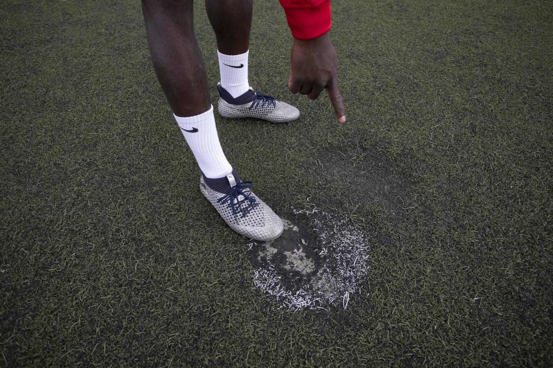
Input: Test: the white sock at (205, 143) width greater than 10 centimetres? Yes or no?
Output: No.
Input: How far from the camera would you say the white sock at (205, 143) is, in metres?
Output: The depth is 0.920 metres.
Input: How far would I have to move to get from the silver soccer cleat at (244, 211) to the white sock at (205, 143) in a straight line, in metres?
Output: Approximately 0.193 metres.
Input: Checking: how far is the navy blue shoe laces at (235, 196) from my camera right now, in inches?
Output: About 38.1 inches.
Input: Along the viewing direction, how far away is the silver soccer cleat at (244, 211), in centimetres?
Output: 94.8 centimetres from the camera.
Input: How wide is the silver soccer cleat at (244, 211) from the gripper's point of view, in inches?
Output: I'd estimate 4.0 inches.
